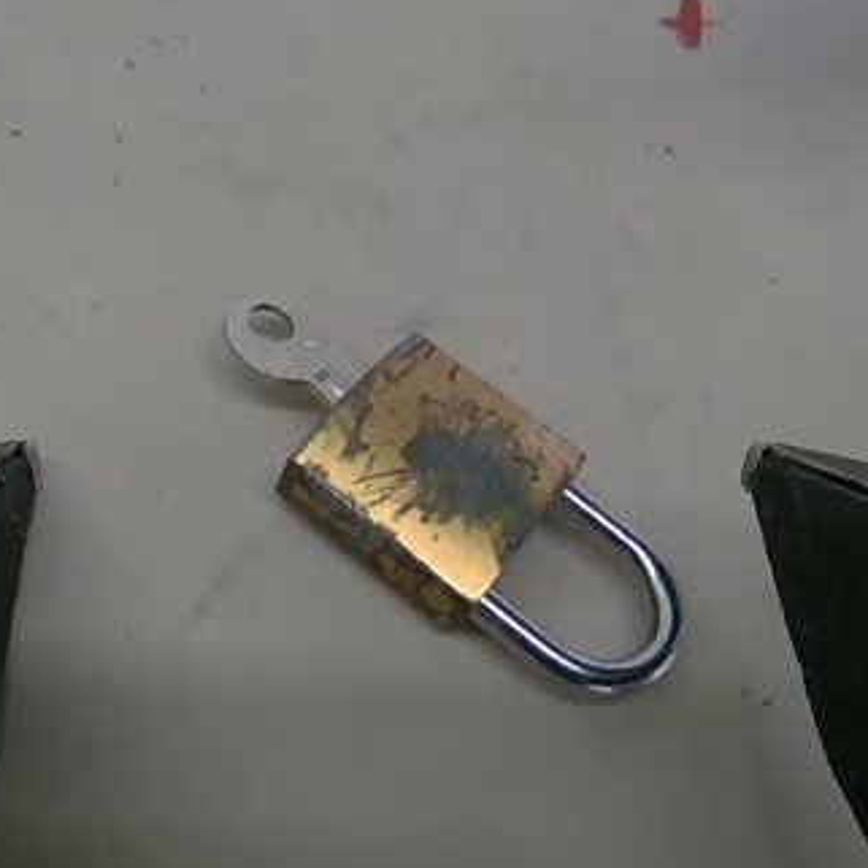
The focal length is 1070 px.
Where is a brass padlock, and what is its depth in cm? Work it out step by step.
Position in the image: (425, 471)
Edge pixels: (228, 326), (671, 658)
Size in pixels = √((671 - 228)² + (658 - 326)²) = 554 px
True size ≈ 5.7 cm
Distance = focal length · true size / size in pixels = 1070 · 5.7 / 554 = 11.0 cm
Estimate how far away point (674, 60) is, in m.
0.161
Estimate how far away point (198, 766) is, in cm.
9.6
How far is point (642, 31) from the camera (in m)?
0.162
